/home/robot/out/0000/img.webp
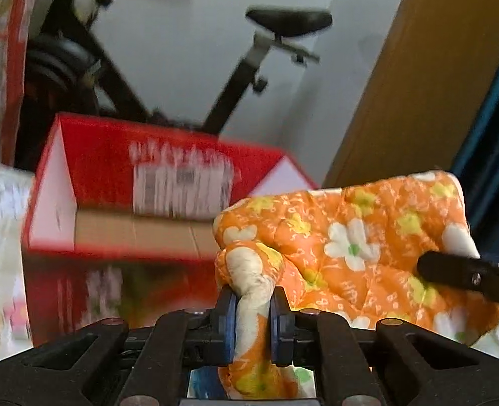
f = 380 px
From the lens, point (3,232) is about 374 mm away.
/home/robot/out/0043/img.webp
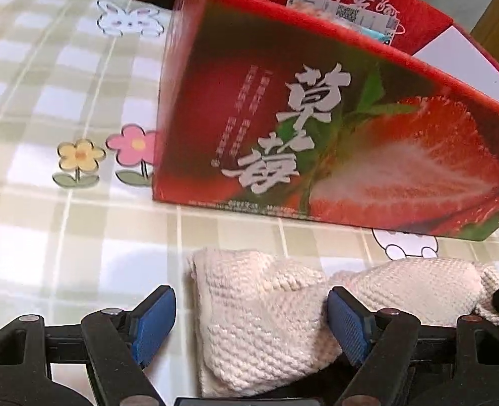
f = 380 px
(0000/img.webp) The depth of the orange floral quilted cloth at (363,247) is 209 mm.
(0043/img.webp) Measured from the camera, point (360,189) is 226 mm away.
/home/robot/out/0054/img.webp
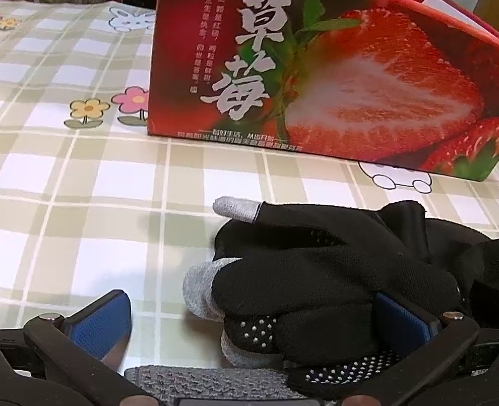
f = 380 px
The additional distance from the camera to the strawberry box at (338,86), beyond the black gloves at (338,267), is 94 mm.
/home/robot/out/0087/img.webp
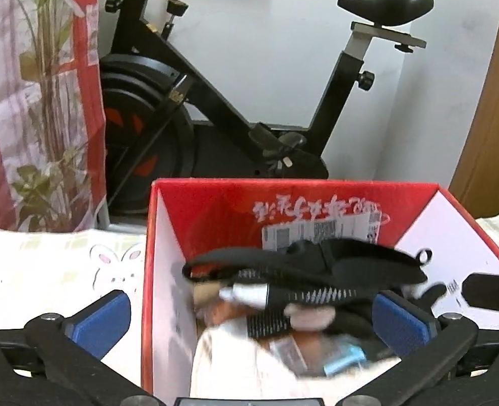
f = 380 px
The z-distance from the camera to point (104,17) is 895 mm.
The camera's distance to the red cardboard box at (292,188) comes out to 351 mm.
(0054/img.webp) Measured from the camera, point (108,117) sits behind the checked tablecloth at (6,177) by 59 mm.
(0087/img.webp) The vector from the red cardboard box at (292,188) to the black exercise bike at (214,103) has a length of 703 mm.
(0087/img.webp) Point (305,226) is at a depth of 376 mm.
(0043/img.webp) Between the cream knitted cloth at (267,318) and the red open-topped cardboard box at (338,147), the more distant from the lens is the red open-topped cardboard box.
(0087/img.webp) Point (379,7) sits 776 mm from the camera.
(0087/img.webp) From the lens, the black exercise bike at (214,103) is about 992 mm away.
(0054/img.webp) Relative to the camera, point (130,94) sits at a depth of 281 mm.
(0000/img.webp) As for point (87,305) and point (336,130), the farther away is point (336,130).
